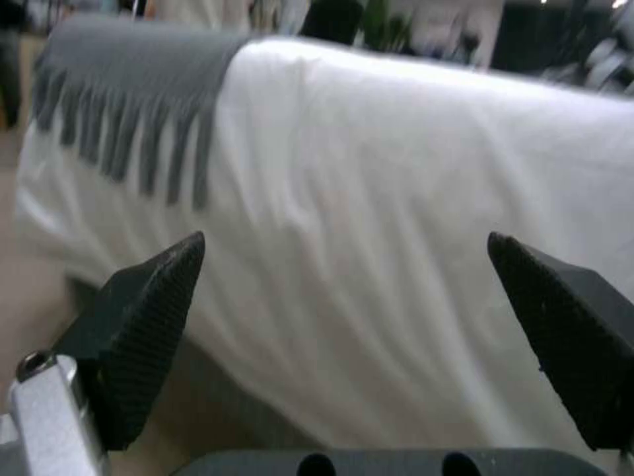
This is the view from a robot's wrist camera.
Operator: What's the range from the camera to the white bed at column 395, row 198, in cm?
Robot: 26.3 centimetres
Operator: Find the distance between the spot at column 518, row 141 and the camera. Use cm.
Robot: 22.9 centimetres
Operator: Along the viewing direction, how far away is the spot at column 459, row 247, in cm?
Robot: 24.2 centimetres
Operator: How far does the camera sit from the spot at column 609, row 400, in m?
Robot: 0.073 metres
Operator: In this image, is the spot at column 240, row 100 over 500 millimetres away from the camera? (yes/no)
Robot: no
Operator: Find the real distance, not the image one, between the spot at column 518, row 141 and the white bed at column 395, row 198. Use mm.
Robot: 90 millimetres
